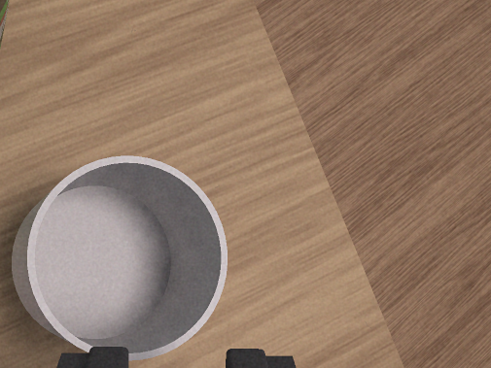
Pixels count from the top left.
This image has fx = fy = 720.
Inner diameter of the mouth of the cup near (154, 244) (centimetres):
5.4
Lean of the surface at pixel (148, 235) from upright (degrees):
90
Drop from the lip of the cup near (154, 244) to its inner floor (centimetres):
5.2
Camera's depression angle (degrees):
66
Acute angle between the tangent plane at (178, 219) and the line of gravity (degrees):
0
